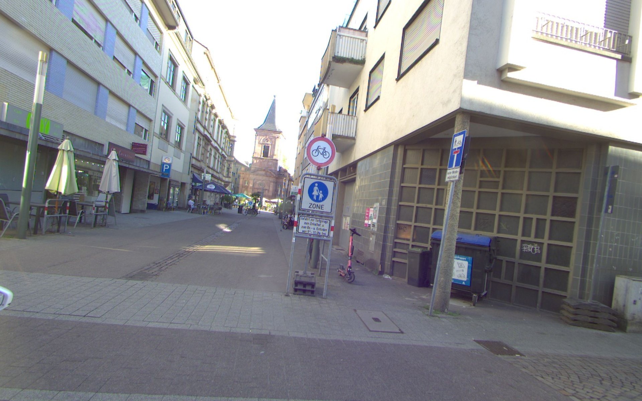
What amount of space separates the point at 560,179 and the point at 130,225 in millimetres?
15101

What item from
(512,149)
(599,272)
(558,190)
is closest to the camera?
(599,272)

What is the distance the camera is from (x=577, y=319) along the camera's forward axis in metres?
6.29

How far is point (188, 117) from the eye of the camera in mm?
30507

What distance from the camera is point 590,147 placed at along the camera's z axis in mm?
6848

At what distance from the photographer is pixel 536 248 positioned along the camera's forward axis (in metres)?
7.33

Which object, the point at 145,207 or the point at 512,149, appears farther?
the point at 145,207

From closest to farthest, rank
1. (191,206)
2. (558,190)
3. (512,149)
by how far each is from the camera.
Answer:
(558,190), (512,149), (191,206)

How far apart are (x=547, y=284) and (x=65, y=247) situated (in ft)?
36.4

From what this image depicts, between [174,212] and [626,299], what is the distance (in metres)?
29.5

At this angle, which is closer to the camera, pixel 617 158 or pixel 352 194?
pixel 617 158

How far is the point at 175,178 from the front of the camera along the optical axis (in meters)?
28.7

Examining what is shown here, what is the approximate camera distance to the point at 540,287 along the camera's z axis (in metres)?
7.19

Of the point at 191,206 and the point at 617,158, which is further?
the point at 191,206

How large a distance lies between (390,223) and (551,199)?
150 inches

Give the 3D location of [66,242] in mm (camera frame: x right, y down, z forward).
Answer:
(-6592, 827, 8494)

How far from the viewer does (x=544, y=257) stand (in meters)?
7.19

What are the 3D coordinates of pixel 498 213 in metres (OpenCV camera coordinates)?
(4.14, 0.10, 7.76)

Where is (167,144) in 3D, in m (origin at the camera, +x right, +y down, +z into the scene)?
(-11.90, -4.79, 25.27)

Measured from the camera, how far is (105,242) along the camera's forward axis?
30.3 ft

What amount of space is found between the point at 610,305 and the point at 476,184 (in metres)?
3.51

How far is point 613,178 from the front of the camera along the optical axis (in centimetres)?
620

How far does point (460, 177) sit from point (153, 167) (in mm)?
22494
